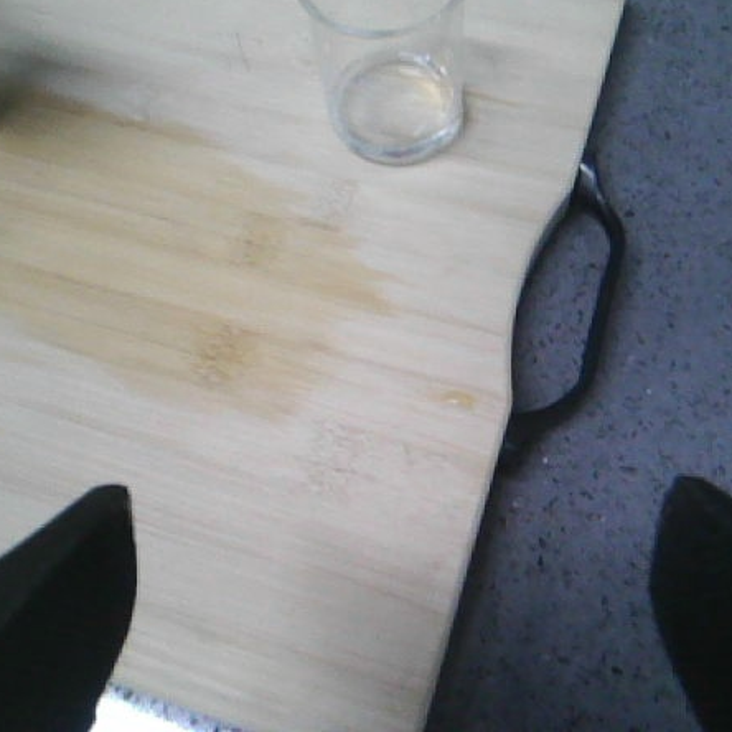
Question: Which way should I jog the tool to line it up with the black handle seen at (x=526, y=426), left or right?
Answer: Right

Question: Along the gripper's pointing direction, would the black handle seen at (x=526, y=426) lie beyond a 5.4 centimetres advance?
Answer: Yes

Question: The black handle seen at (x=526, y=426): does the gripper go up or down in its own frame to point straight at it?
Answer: Down

